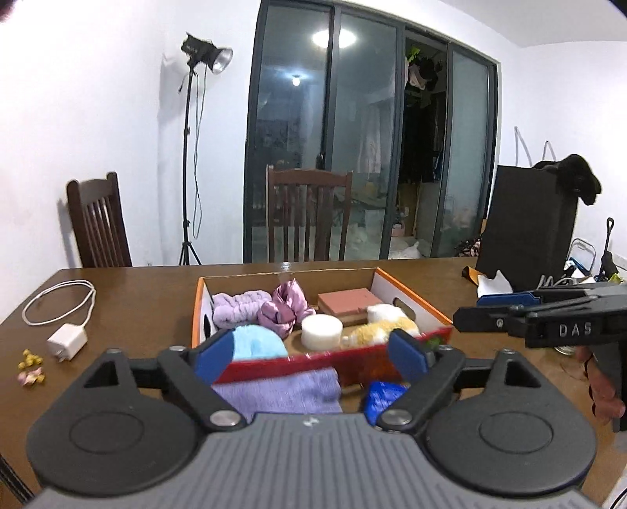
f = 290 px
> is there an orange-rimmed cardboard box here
Yes.
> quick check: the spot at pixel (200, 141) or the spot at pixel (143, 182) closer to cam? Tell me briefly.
the spot at pixel (143, 182)
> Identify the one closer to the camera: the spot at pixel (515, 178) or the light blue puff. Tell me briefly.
Going with the light blue puff.
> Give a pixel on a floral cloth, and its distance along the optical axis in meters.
I can't find the floral cloth in this picture.
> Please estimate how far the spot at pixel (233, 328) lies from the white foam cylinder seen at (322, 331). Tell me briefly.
0.134 meters
